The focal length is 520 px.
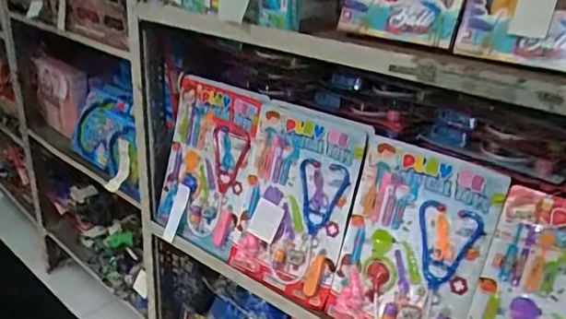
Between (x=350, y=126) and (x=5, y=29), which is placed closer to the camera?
(x=350, y=126)

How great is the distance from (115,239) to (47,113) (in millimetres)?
719

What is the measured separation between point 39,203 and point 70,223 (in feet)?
0.763

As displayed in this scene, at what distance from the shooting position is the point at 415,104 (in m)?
1.082

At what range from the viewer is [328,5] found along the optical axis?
1.562 m

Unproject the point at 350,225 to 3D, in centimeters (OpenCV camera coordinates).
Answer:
(14.7, 14.3, 114.0)

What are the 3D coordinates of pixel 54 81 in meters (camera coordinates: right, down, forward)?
(-1.028, -0.351, 2.360)

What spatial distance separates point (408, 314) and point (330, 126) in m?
0.439

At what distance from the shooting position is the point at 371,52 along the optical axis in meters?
0.934

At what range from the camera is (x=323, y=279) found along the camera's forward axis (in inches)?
45.75

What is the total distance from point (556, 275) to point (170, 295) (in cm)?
126.0

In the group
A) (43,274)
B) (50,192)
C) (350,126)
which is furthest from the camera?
(50,192)

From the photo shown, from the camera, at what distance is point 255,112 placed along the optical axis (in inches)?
53.44

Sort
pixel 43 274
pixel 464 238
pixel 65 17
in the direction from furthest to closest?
1. pixel 43 274
2. pixel 65 17
3. pixel 464 238

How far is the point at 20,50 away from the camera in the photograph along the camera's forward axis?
2524mm

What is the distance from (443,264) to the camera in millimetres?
1008

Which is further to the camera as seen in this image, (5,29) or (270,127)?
(5,29)

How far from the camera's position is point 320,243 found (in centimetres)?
119.1

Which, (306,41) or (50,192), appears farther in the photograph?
(50,192)

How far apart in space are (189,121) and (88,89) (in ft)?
2.991

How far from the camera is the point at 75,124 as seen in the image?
2209 mm

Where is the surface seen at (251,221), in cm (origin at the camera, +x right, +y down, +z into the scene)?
(-7.9, 15.5, 130.8)

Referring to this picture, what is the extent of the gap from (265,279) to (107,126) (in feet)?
3.492
